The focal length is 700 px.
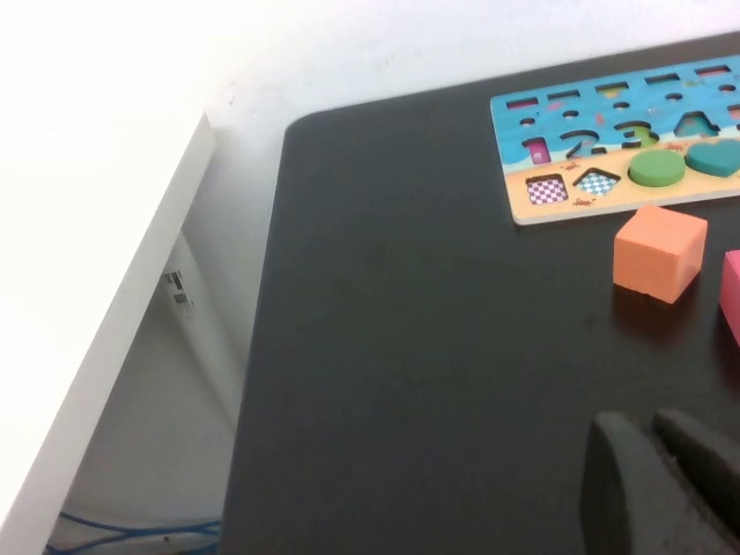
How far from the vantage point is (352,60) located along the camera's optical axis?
24.95 inches

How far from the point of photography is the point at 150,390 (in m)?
0.789

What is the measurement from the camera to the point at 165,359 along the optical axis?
75.8 centimetres

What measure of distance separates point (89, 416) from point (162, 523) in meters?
0.589

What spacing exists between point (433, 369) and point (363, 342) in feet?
0.153

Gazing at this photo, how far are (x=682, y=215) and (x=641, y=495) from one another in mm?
337

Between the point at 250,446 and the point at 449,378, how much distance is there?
0.353 ft

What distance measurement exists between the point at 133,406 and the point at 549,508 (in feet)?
2.009

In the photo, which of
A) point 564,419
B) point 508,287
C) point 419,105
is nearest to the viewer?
point 564,419

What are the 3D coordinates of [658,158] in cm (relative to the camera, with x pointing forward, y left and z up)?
(47.1, -18.9, 8.3)

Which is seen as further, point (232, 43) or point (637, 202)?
point (232, 43)

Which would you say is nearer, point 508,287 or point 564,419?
point 564,419

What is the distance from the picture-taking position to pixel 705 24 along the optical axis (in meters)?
0.624

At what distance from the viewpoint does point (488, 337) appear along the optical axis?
0.387 meters

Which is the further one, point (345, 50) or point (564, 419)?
point (345, 50)

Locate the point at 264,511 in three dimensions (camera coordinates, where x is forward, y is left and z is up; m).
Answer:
(0.325, 0.050, -0.105)

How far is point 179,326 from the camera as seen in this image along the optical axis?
27.99 inches

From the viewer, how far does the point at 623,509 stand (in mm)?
90

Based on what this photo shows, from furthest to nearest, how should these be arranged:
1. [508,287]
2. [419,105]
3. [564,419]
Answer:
[419,105] > [508,287] > [564,419]

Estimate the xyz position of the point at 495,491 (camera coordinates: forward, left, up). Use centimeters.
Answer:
(31.2, -5.4, -9.2)

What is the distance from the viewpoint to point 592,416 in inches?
13.18

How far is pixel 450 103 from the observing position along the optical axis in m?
0.617

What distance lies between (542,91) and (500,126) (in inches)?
2.43
